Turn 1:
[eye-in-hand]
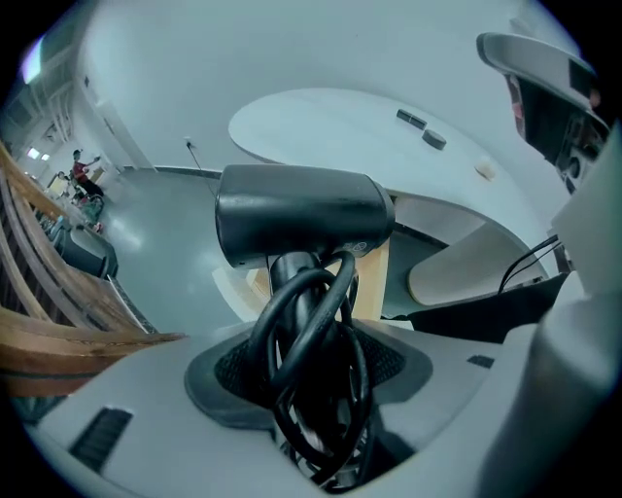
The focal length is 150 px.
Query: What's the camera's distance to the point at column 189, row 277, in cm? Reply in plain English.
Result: The point at column 189, row 277 is at a depth of 88.8 centimeters.
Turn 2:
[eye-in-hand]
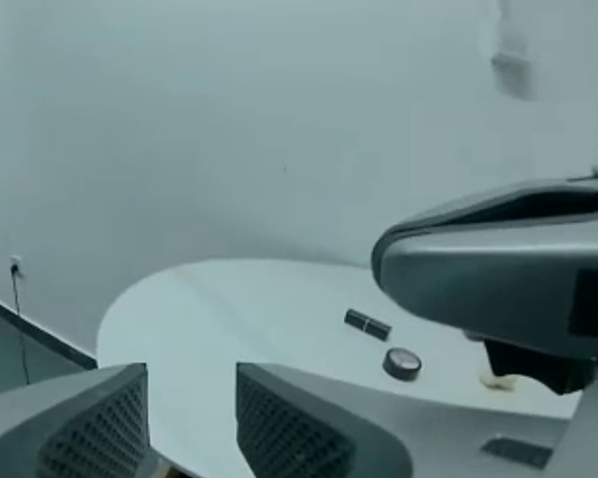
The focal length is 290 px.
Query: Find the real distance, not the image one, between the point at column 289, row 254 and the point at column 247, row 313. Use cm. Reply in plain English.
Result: The estimated distance from the point at column 247, row 313 to the point at column 289, row 254 is 35.8 centimeters.
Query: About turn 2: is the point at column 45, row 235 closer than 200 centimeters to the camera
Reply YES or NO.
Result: YES
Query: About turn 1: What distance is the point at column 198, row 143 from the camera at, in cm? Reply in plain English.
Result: Measured from the camera, the point at column 198, row 143 is 86.6 centimeters away.
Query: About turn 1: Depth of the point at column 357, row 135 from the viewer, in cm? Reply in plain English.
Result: The estimated depth of the point at column 357, row 135 from the camera is 19.2 centimeters.
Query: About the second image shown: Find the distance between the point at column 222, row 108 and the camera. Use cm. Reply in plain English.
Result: The point at column 222, row 108 appears at a camera distance of 74.1 centimeters.
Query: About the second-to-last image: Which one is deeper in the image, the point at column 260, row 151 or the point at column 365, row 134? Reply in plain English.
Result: Of the point at column 365, row 134 and the point at column 260, row 151, the more remote from the camera is the point at column 365, row 134.
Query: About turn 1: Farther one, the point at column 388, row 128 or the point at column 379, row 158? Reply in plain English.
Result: Of the point at column 388, row 128 and the point at column 379, row 158, the more remote from the camera is the point at column 388, row 128.
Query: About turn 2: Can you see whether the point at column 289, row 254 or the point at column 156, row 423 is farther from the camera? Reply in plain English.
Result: Between the point at column 289, row 254 and the point at column 156, row 423, the more distant from the lens is the point at column 289, row 254.
